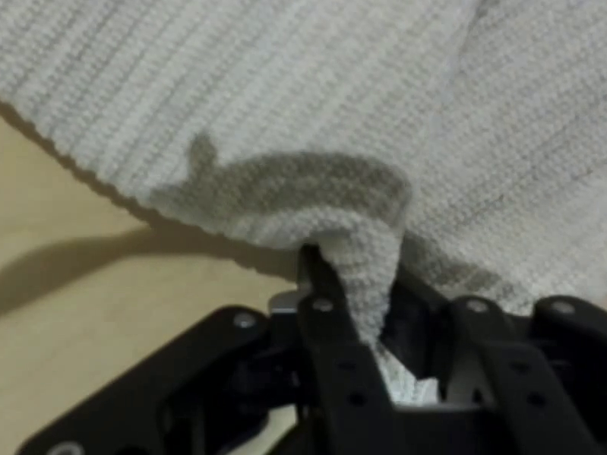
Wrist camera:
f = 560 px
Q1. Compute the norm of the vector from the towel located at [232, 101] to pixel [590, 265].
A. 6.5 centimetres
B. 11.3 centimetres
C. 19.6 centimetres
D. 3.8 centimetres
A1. B. 11.3 centimetres

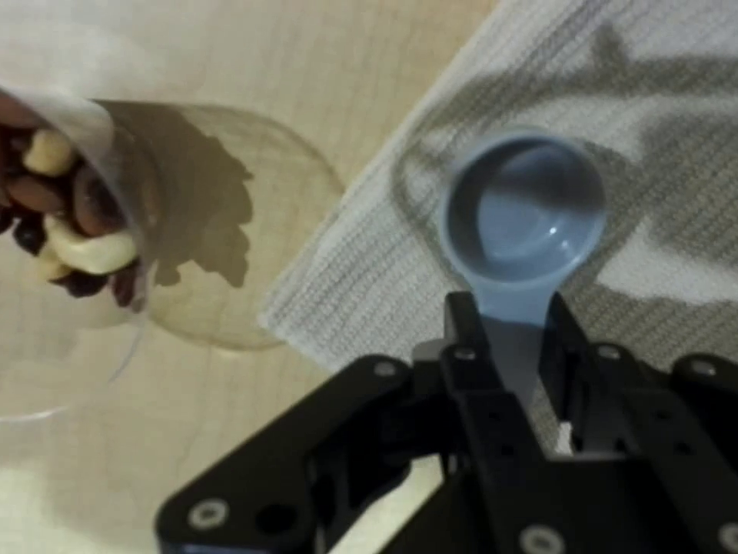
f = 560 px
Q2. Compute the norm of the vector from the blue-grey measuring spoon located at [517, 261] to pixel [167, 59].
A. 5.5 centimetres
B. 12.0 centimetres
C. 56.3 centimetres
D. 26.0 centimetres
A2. B. 12.0 centimetres

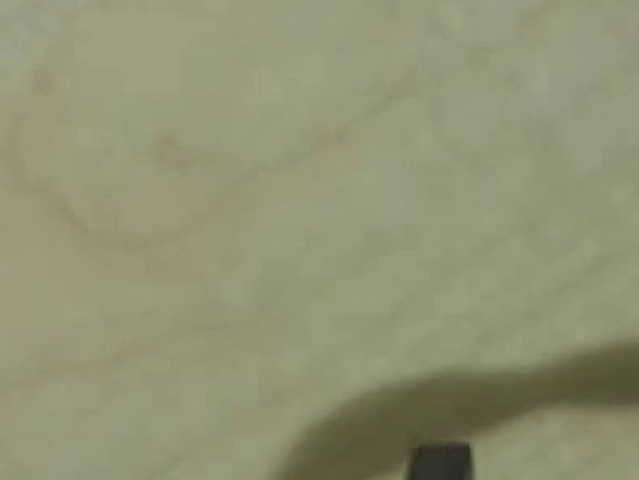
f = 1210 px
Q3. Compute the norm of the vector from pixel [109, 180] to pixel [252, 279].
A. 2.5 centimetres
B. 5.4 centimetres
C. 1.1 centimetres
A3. A. 2.5 centimetres

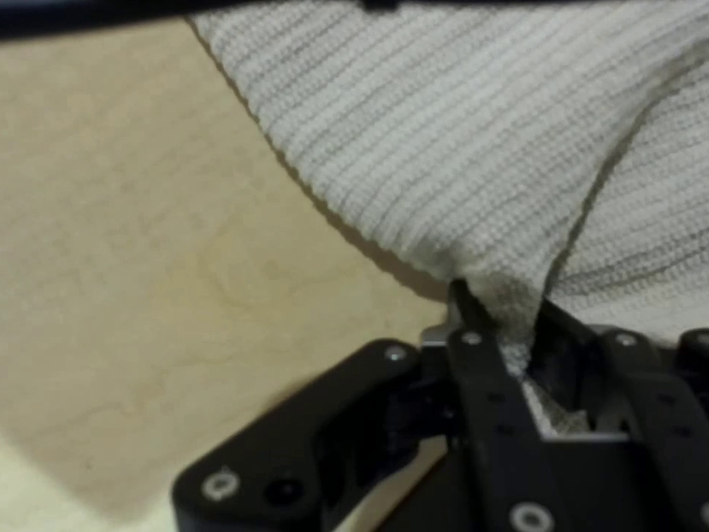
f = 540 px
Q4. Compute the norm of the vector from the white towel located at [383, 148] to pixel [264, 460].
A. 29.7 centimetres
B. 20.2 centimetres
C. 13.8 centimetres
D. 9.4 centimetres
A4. D. 9.4 centimetres

